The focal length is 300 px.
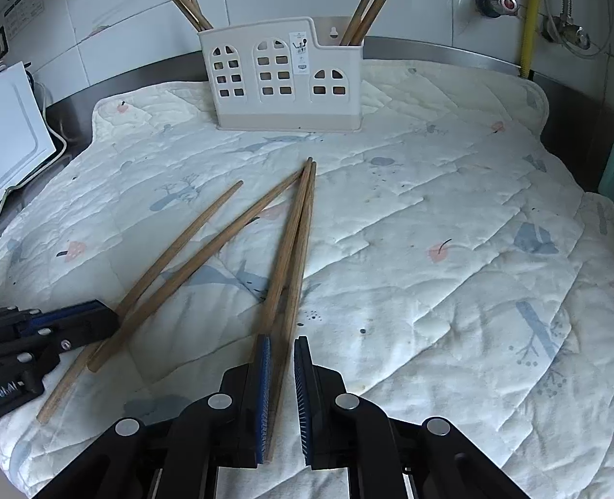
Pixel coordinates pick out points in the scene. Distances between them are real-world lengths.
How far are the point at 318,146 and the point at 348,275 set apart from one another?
183mm

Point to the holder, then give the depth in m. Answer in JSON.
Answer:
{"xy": [283, 80], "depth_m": 0.305}

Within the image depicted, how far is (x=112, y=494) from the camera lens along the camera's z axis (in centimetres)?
3.6

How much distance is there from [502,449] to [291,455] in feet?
0.32

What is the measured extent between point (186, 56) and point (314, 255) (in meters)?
0.42

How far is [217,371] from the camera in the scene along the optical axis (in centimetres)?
13.2

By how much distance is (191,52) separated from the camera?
388mm

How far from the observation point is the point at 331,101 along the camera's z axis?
31.5cm

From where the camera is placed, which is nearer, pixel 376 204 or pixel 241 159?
pixel 376 204

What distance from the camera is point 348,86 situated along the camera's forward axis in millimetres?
301

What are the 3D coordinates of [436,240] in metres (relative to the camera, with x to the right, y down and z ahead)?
(0.089, -0.007, 0.192)

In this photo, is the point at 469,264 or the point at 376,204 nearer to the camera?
the point at 469,264

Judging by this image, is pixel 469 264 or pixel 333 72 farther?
pixel 333 72

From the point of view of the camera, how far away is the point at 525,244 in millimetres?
185

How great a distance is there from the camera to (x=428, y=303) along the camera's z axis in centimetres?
15.5

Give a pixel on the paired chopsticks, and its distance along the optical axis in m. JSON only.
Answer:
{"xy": [290, 250], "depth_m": 0.187}

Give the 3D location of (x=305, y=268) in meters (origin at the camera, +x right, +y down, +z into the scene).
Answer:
(-0.001, 0.011, 0.180)

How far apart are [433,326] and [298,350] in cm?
7.9

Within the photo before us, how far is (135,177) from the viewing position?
0.29 m
